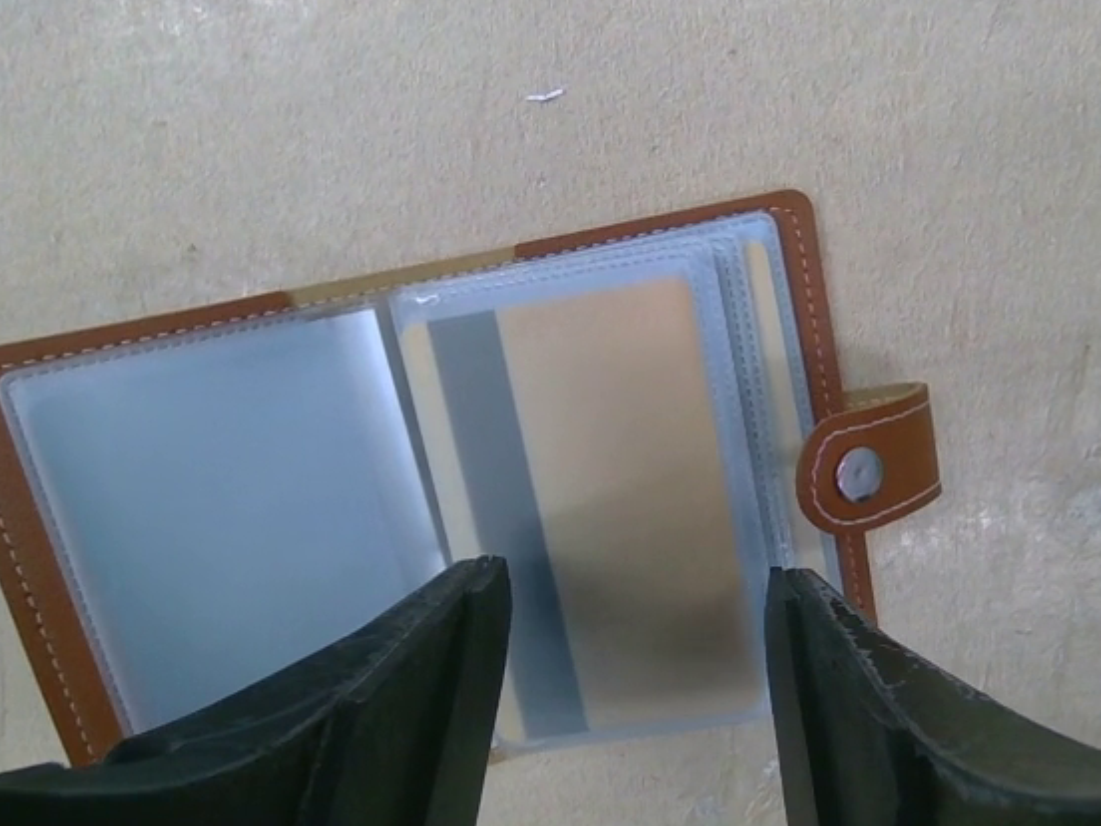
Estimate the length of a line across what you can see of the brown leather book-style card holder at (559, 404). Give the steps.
True span ~ 18.8 cm
Opposite edges: (9, 603), (931, 421)
Span in the image = sqrt((931 - 9)**2 + (603 - 421)**2) = 940 px
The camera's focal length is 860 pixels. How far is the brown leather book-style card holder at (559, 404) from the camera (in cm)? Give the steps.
Depth = focal length * true span / span in the image = 860 * 18.8 / 940 = 17.2 cm
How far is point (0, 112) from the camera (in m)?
0.164
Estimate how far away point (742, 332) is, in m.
0.161
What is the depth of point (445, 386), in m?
0.161
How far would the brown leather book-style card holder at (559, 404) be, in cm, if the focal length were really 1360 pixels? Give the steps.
Depth = focal length * true span / span in the image = 1360 * 18.8 / 940 = 27.2 cm
